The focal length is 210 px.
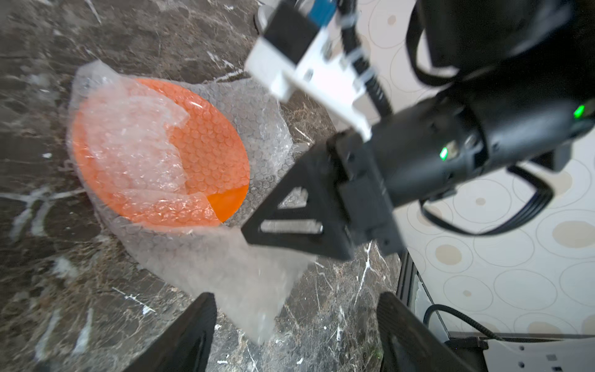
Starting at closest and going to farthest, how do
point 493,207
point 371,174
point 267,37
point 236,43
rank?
point 371,174
point 267,37
point 236,43
point 493,207

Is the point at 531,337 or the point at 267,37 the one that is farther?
the point at 531,337

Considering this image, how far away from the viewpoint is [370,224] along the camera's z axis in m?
0.11

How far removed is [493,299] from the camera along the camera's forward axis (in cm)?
53.5

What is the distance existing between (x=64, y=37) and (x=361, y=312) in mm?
484

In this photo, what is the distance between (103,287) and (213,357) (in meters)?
0.10

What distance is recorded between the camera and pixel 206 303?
8.6cm

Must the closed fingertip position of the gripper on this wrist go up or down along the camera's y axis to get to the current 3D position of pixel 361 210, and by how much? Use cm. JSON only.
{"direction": "up", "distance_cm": 3.8}

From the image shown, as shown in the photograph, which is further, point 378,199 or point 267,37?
point 267,37

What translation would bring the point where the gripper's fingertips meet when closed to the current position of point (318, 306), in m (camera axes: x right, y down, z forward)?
(0.033, 0.105, 0.192)

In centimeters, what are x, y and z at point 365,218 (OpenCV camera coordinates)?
(3.6, 1.6, 10.8)

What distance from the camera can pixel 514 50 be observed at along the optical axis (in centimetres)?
9.1

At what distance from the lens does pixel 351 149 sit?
0.330 ft

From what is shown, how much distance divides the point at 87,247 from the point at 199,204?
0.08 m

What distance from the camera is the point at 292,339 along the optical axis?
0.24 meters

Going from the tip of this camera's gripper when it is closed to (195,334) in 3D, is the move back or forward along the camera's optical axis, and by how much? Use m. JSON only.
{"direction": "back", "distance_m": 0.018}

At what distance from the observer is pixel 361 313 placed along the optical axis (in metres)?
0.35

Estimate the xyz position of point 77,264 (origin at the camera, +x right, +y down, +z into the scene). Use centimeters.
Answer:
(-14.9, 5.0, 14.2)

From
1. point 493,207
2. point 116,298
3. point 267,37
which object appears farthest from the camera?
point 493,207

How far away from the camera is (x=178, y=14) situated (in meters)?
0.29

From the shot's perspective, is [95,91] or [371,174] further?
[95,91]

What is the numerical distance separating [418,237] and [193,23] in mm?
679

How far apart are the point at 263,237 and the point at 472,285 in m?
0.67

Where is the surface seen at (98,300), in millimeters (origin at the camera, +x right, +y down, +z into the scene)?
(-136, 74, 143)

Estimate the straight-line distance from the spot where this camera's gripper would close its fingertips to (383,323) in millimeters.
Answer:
39

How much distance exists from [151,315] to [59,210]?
0.314 feet

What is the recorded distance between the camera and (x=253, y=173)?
288 millimetres
